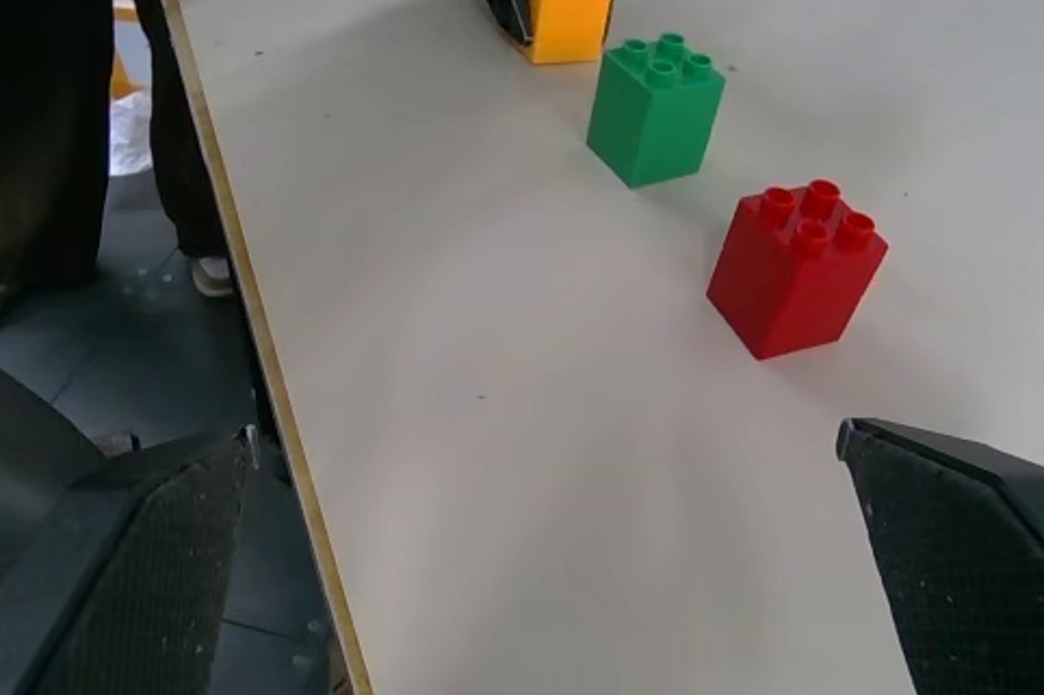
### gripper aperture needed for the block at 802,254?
0.041 metres

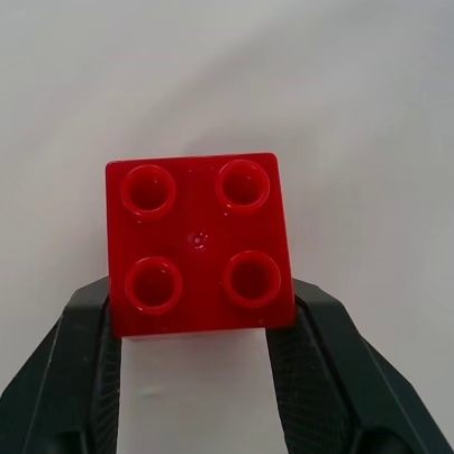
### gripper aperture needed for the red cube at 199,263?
0.033 metres

